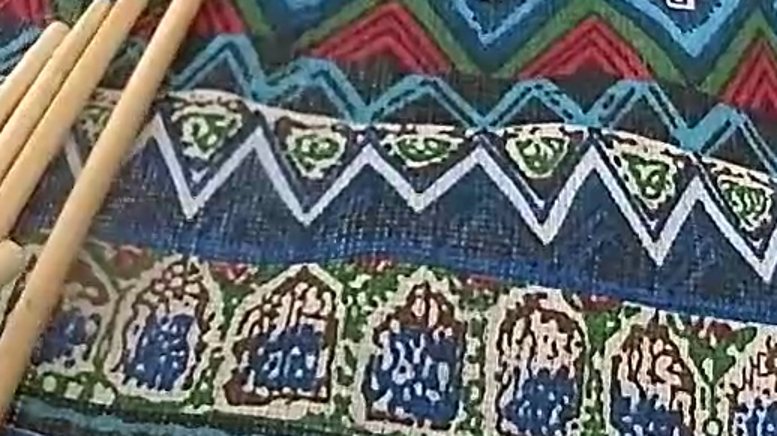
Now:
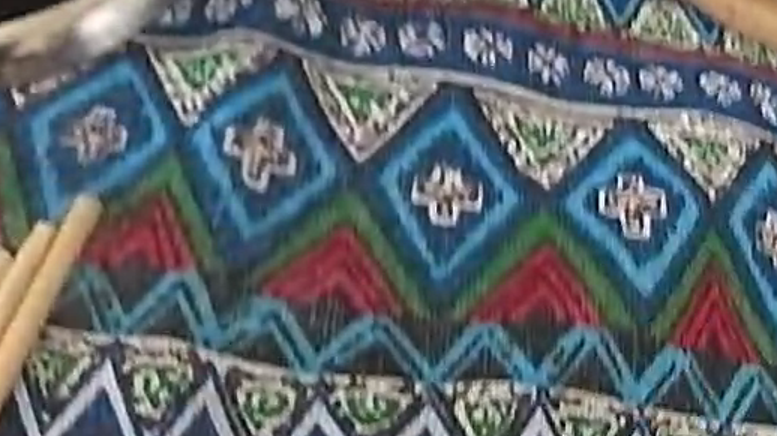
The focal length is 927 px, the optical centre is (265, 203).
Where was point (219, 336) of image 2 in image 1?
[268, 90]
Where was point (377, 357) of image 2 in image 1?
[427, 107]
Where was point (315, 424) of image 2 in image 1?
[365, 163]
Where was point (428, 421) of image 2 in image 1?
[480, 158]
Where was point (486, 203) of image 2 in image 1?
out of view
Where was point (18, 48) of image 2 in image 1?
out of view
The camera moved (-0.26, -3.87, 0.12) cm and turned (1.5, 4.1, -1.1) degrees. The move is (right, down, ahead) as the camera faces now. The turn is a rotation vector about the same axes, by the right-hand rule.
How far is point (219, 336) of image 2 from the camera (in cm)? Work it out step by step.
Match in image 1: (268, 90)
Lens distortion: small
Without the rotation = (268, 90) rotated by (-1.5, -4.1, 1.1) degrees = (204, 114)
Parallax in y = 114 - 336 = -222 px
Pixels from centre = 114 - 203 = -89 px
Depth = (focal length * move down - pixels from centre * move ahead) / parallax = (927 * (-3.87) - (-89) * 0.12) / (-222) = (-3587.49 - (-10.68)) / (-222) = -3576.81 / (-222) = 16.1 cm
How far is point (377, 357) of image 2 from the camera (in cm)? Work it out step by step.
Match in image 1: (427, 107)
Lens distortion: small
Without the rotation = (427, 107) rotated by (-1.5, -4.1, 1.1) degrees = (361, 135)
Parallax in y = 135 - 357 = -222 px
Pixels from centre = 135 - 203 = -68 px
Depth = (focal length * move down - pixels from centre * move ahead) / parallax = (927 * (-3.87) - (-68) * 0.12) / (-222) = (-3587.49 - (-8.16)) / (-222) = -3579.33 / (-222) = 16.1 cm
